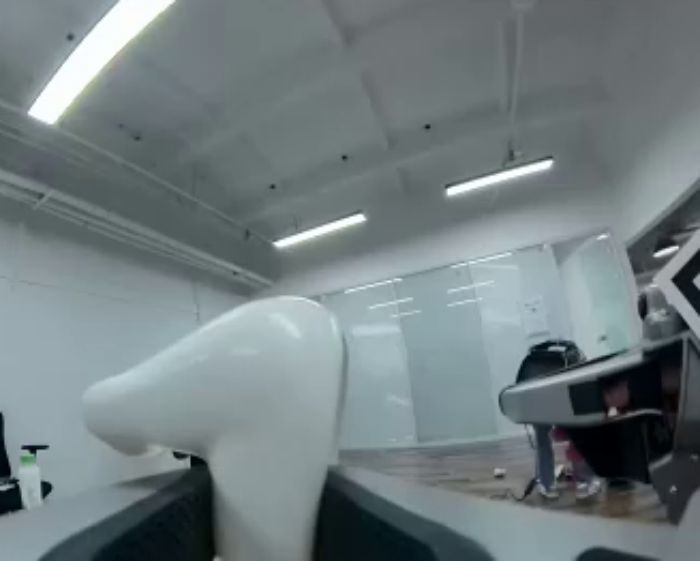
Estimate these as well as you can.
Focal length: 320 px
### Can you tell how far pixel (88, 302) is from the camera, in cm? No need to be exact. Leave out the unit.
248

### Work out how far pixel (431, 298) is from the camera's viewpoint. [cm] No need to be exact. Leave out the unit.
464

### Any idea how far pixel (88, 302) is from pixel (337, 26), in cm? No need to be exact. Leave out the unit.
346

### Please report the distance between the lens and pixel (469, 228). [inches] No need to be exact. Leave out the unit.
186

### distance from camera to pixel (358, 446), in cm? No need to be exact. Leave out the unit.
440

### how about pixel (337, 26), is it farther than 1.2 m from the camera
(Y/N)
Y.

